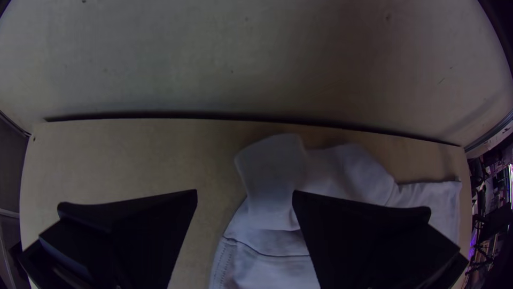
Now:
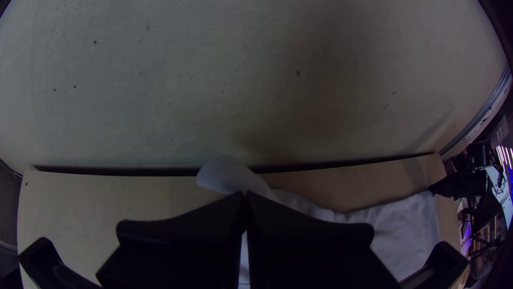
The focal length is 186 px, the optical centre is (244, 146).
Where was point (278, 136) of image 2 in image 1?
[350, 83]
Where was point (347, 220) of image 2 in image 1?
[400, 191]
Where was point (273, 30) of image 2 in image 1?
out of view
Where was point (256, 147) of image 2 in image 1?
[323, 94]
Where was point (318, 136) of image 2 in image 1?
[383, 94]
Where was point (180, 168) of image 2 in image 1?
[227, 111]
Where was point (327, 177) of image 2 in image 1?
[381, 142]
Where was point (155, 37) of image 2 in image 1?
out of view
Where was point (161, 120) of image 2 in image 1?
[224, 37]
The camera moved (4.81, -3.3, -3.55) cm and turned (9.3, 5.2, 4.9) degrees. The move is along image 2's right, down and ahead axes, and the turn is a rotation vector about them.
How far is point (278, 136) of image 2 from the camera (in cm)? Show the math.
Same point in image 1: (350, 83)
Lens distortion: too large to triangulate
Depth by eye ≈ 21.1 cm
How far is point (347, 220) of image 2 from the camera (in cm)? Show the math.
Same point in image 1: (400, 191)
Lens distortion: too large to triangulate
Depth by eye ≈ 22.8 cm
